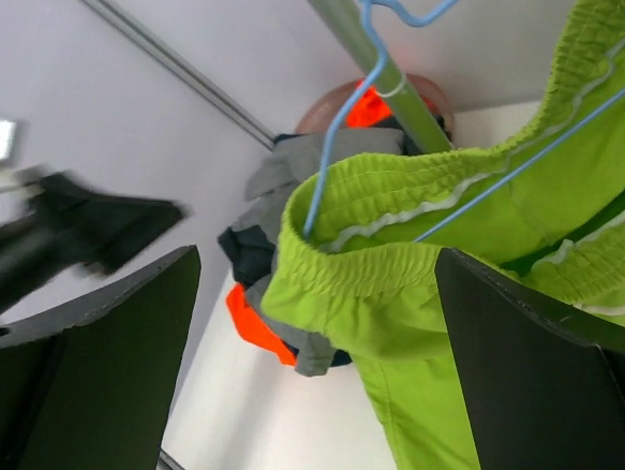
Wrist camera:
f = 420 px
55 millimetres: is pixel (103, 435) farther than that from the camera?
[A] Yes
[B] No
[A]
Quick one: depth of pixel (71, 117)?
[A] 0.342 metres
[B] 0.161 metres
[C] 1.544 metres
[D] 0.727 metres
[D]
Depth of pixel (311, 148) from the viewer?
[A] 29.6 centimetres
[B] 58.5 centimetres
[B]
